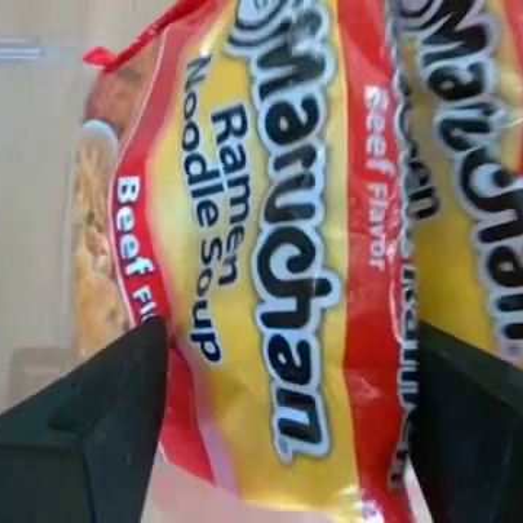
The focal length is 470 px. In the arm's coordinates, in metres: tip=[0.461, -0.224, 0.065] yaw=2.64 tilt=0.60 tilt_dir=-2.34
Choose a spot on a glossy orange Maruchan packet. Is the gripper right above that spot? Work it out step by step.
Glossy orange Maruchan packet: at (243, 225)
Spot straight below the gripper: (265, 341)
Error right in the image ≈ -0.009 m
Error up in the image ≈ 0.021 m
Image right, in the arm's axes = (cos(yaw), sin(yaw)) = (cos(2.64), sin(2.64)) = (-0.877, 0.481)
Image up, in the arm's axes = (-sin(yaw), cos(yaw)) = (-0.481, -0.877)
Move = error right * image right + error up * image up = -0.009 * (-0.877, 0.481) + 0.021 * (-0.481, -0.877) = (-0.002, -0.023) m
Goal = tip + move = (0.461, -0.224) + (-0.002, -0.023) = (0.459, -0.247) m
Distance to move = sqrt((-0.002)^2 + (-0.023)^2) = 0.023 m
Lined up (within 0.02 m)? 0.023 >= 0.02, so no
